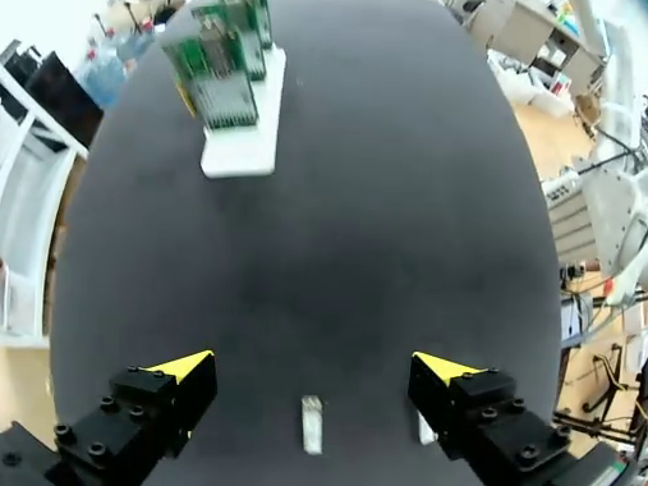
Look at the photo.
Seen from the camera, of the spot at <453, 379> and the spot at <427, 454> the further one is the spot at <427, 454>.
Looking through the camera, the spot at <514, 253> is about 0.26 m away.
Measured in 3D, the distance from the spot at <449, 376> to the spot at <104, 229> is 0.36 m.
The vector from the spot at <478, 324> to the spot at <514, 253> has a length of 0.10 m.
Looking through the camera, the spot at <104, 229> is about 0.24 m away.
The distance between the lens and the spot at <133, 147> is 0.28 m.
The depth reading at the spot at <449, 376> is 0.08 m.
